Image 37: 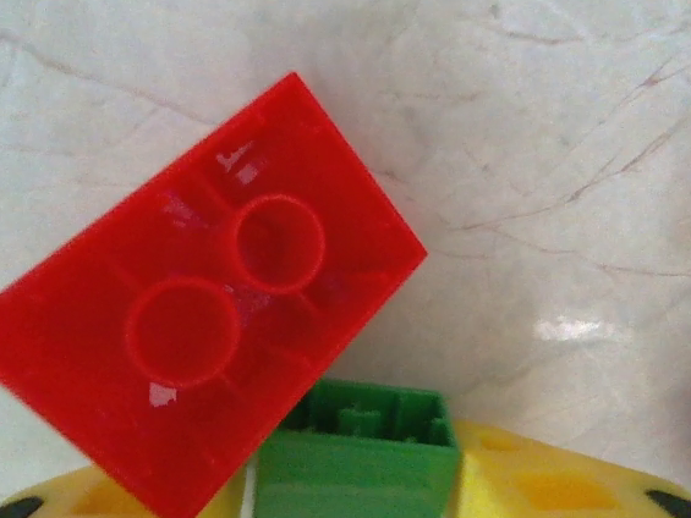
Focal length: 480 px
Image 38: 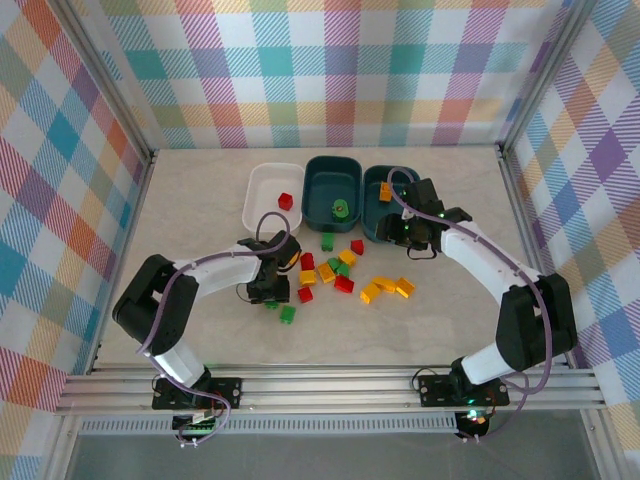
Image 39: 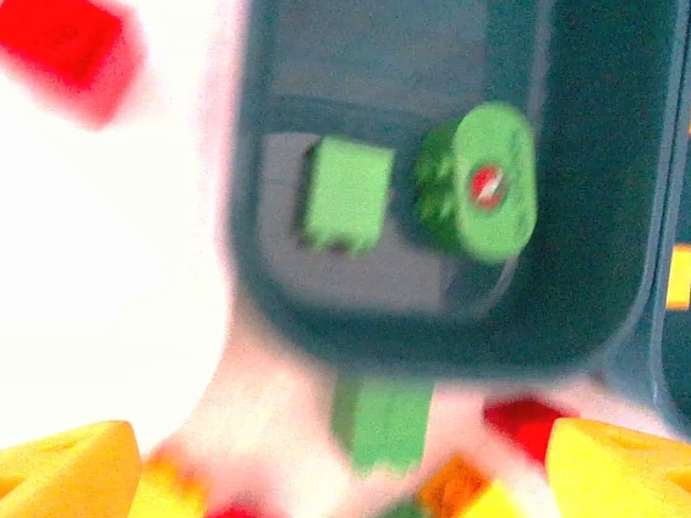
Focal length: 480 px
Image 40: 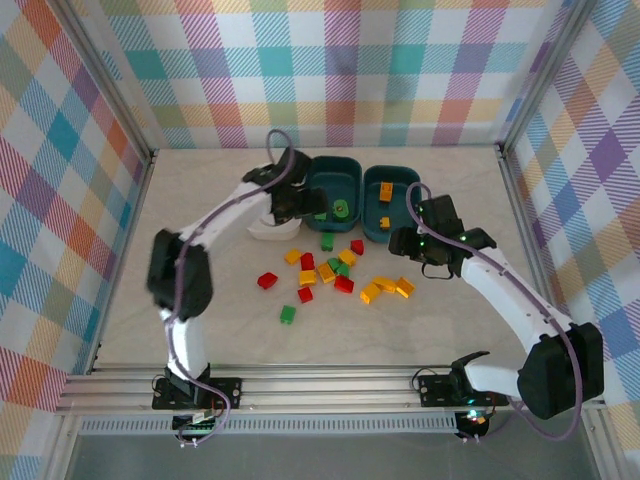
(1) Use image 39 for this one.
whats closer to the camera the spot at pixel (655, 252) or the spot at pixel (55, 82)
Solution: the spot at pixel (55, 82)
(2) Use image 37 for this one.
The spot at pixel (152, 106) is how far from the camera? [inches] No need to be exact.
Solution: 3 in
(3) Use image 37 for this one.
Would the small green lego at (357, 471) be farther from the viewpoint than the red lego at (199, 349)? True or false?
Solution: true
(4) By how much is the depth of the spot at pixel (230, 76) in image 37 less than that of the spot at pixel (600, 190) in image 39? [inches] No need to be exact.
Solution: 6 in
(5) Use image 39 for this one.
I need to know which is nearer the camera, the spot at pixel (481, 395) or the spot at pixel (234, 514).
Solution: the spot at pixel (234, 514)
